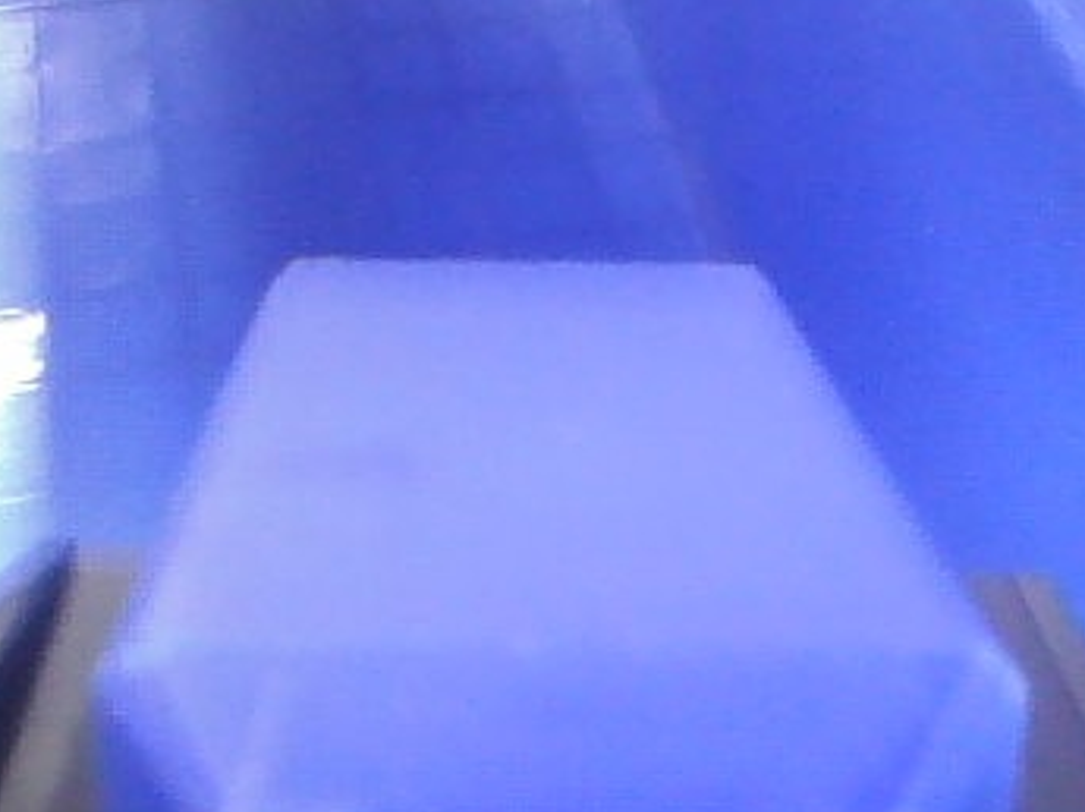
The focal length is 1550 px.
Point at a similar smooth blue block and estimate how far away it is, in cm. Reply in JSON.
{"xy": [533, 590], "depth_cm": 7.9}
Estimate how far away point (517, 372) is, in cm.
10.2
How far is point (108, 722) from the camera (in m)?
0.072
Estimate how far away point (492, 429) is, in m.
0.095
